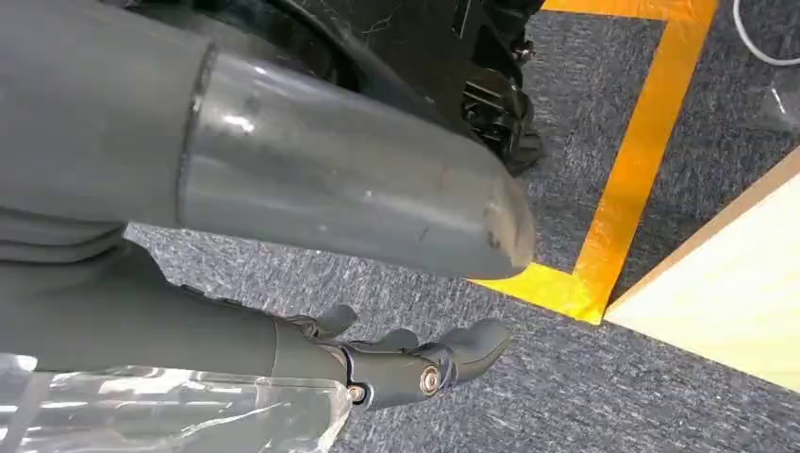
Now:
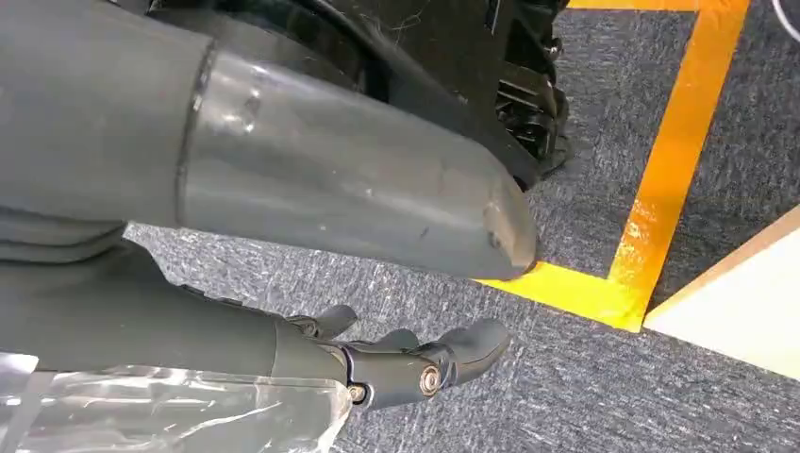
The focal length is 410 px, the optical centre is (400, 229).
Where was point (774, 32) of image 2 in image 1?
[733, 45]
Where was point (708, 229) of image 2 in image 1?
[667, 229]
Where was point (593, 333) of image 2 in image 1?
[557, 325]
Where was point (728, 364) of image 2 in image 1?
[678, 355]
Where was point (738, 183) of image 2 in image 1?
[695, 186]
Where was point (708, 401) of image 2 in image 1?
[658, 389]
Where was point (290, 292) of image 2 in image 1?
[265, 280]
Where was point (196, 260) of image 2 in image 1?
[170, 247]
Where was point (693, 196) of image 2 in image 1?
[654, 197]
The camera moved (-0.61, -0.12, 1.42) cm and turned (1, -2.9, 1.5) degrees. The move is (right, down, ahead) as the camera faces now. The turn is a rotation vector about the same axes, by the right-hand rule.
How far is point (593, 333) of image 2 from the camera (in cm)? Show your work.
Match in image 1: (557, 325)
Lens distortion: small
Without the rotation = (557, 325) rotated by (-1, 2.9, -1.5) degrees = (585, 330)
Disparity in x = 585 - 593 = -8 px, too small to triangulate
Depth ≈ 59.9 cm
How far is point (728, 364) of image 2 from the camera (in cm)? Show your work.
Match in image 1: (678, 355)
Lens distortion: small
Without the rotation = (678, 355) rotated by (-1, 2.9, -1.5) degrees = (715, 360)
Disparity in x = 715 - 728 = -13 px
Pixels from centre = 715 - 400 = 315 px
Depth = (focal length * move right - pixels from centre * move ahead) / disparity = (410 * (-0.61) - 315 * 1.42) / (-13) = (-250.1 - 447.3) / (-13) = -697.4 / (-13) = 53.6 cm
